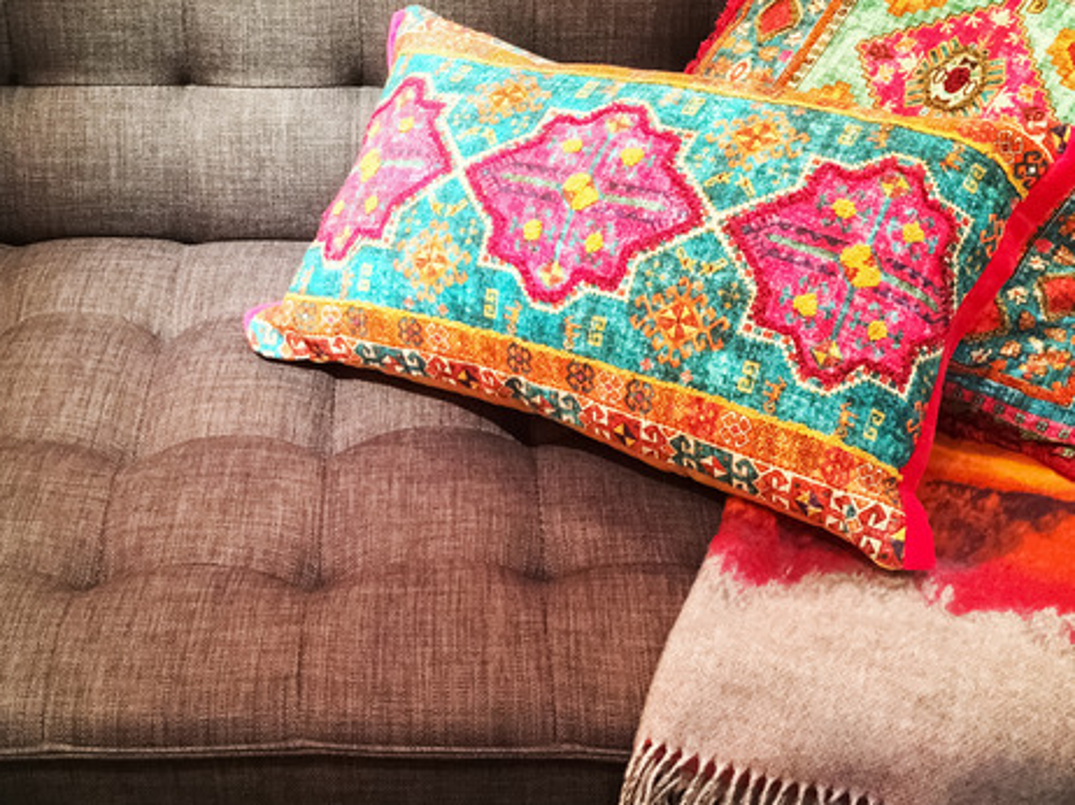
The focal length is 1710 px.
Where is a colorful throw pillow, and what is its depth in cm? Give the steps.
Pixel: (673, 266)
Edges: (324, 217), (973, 315)
Apparent size = √((973 − 324)² + (315 − 217)²) = 656 px
Actual size ≈ 46.0 cm
Distance from the camera = focal length × actual size ÷ apparent size = 1710 × 46.0 ÷ 656 = 119.9 cm
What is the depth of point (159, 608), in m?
1.160
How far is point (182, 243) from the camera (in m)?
1.606
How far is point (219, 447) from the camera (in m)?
1.305
